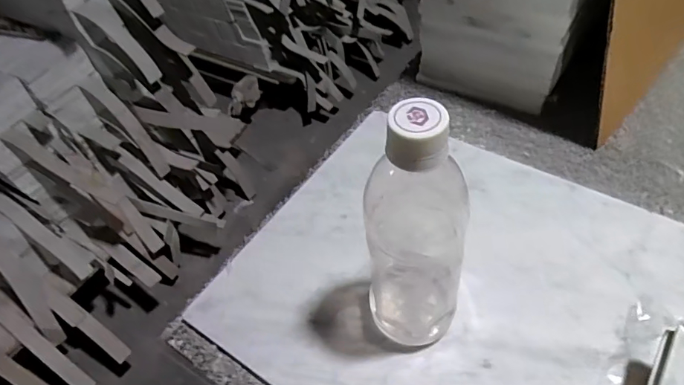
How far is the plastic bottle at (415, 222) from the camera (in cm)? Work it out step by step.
Edge pixels: (415, 97), (415, 346)
Actual span ≈ 16.0 cm
Apparent span = 346 − 97 = 249 px
Focal length ≈ 490 px
Depth = focal length × actual span / apparent span = 490 × 16.0 / 249 = 31.5 cm
